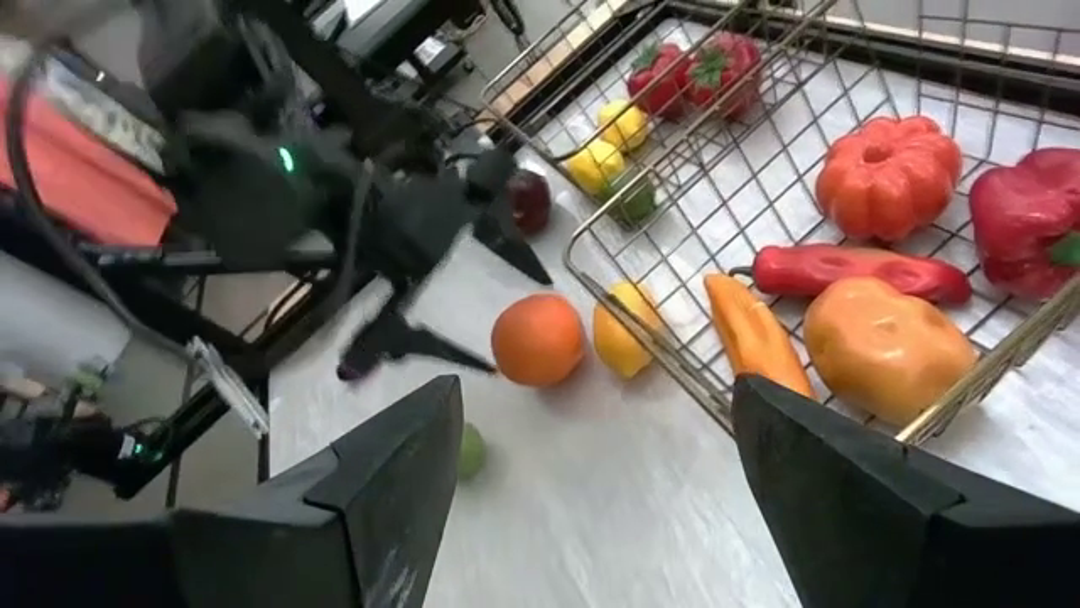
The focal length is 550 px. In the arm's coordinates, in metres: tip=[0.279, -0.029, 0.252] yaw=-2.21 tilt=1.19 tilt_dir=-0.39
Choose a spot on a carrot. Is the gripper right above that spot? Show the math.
Carrot: at (755, 340)
Spot straight below the gripper: below the image
Gap right in the image ≈ 0.009 m
Gap up in the image ≈ 0.159 m
Image right, in the arm's axes = (cos(yaw), sin(yaw)) = (cos(-2.21), sin(-2.21)) = (-0.597, -0.803)
Image up, in the arm's axes = (-sin(yaw), cos(yaw)) = (0.803, -0.597)
Move = gap right × image right + gap up × image up = 0.009 × (-0.597, -0.803) + 0.159 × (0.803, -0.597) = (0.122, -0.102) m
New position = tip + move = (0.279, -0.029) + (0.122, -0.102) = (0.401, -0.131) m
Distance to move = √(0.122² + (-0.102)²) = 0.159 m
Lined up (within 0.02 m)? 0.159 ≥ 0.02, so no
